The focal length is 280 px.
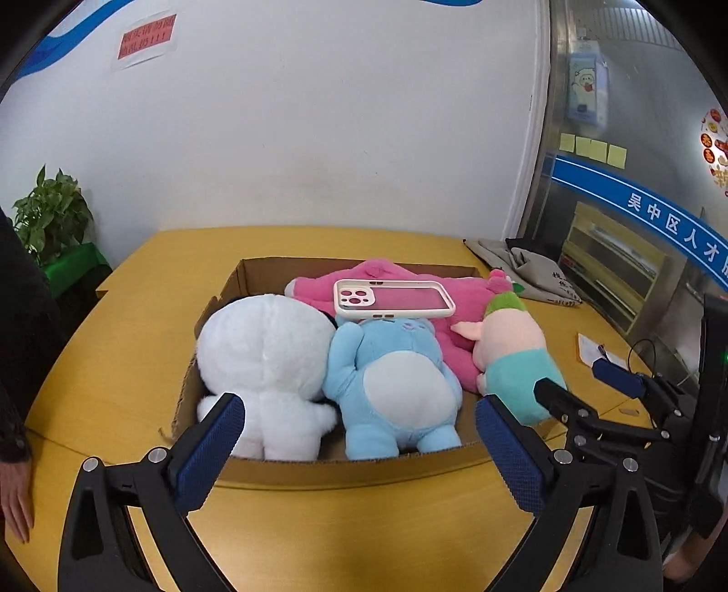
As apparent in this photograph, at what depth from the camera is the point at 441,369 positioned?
1.052 ft

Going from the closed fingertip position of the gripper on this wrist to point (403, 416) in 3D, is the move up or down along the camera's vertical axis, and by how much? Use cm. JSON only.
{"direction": "down", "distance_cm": 6.1}

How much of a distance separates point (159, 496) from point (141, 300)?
0.564 metres

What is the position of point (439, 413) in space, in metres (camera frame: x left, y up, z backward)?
(-0.079, -0.099, -0.261)

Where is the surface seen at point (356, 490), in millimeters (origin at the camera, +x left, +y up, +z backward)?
(4, -180, -246)

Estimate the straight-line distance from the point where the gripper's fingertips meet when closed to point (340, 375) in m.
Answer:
0.149

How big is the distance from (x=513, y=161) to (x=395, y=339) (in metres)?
0.942

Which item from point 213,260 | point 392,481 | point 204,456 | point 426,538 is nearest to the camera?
point 204,456

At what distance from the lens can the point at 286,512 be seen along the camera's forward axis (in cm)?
21.4

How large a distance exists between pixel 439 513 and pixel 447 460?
2.51 inches

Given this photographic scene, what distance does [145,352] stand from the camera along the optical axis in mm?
342

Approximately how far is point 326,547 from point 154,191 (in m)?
1.001

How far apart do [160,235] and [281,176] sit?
1.472 feet

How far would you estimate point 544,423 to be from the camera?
0.816 ft

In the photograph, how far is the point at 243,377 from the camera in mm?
238

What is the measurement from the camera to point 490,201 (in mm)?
895

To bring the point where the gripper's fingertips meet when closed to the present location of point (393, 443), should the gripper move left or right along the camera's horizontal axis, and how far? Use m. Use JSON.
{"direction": "right", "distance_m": 0.031}

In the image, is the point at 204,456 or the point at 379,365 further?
the point at 379,365

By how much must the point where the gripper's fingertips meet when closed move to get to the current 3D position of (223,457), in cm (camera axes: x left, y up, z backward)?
(5.0, -1.7, 4.7)

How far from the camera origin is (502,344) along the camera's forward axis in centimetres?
30.7

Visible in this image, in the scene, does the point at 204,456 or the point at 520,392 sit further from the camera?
the point at 520,392

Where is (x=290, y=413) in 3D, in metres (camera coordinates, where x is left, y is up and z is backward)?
(0.065, -0.091, -0.242)

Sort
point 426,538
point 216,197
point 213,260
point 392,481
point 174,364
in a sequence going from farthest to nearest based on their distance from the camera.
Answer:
point 216,197 > point 213,260 > point 174,364 > point 392,481 > point 426,538

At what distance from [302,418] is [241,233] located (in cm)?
68.2

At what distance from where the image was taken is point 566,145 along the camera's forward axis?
690mm

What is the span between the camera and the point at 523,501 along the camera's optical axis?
0.063 m

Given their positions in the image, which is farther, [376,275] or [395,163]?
[395,163]
